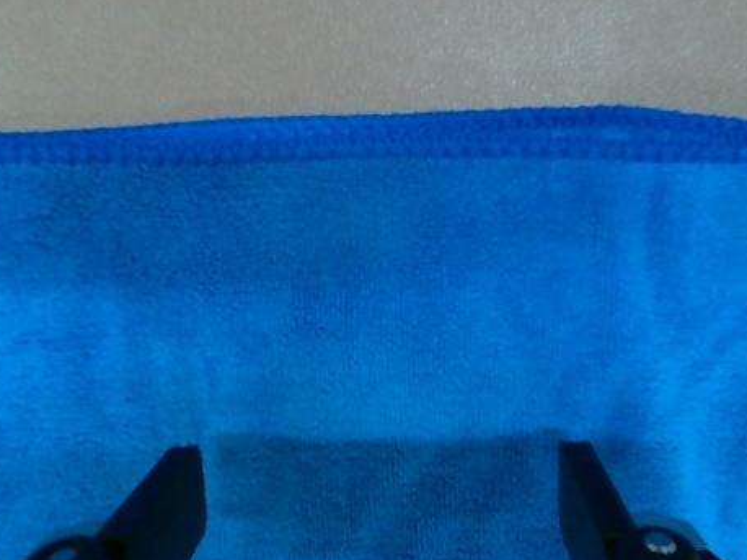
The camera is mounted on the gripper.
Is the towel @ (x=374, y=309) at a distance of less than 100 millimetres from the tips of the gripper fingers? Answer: Yes
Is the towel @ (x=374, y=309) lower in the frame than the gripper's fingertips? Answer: No
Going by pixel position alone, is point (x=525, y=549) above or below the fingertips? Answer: Below
